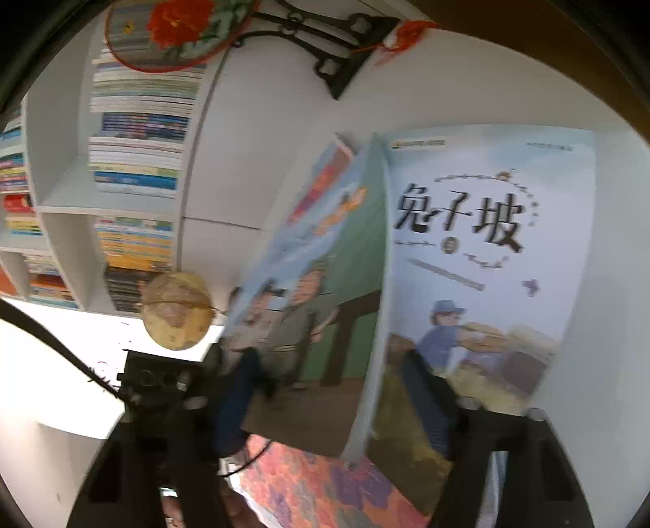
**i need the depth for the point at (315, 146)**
315 mm

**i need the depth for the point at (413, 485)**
110 mm

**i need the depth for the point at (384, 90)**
191 mm

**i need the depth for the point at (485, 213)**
109 mm

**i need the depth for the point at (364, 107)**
217 mm

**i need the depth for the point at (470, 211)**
118 mm

